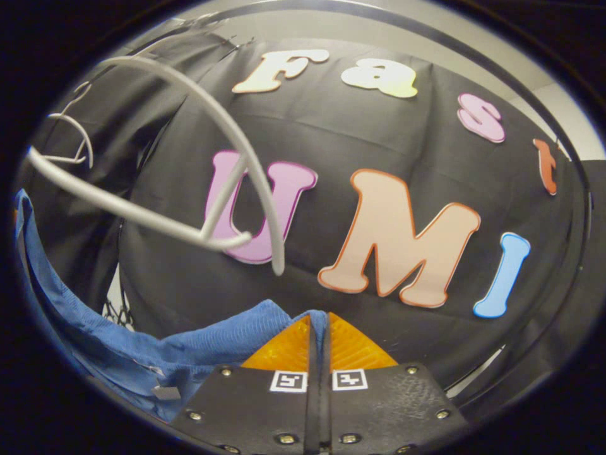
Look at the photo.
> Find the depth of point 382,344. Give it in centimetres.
39.3
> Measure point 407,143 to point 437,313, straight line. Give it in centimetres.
48.3
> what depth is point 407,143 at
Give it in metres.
0.405
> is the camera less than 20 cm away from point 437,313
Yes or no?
No.
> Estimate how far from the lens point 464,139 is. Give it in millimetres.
374
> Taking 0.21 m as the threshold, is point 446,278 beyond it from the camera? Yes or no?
Yes.
